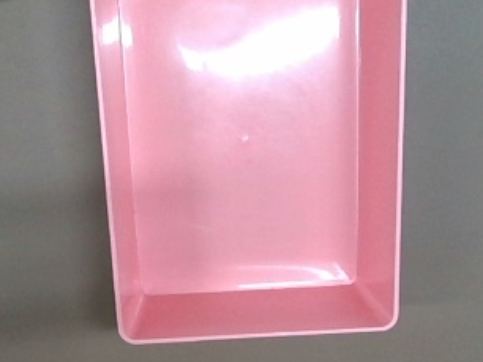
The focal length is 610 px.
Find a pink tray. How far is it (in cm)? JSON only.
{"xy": [251, 48], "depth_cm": 56.0}
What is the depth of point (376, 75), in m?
0.522
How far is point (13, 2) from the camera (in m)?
0.547
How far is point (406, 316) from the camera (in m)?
0.628
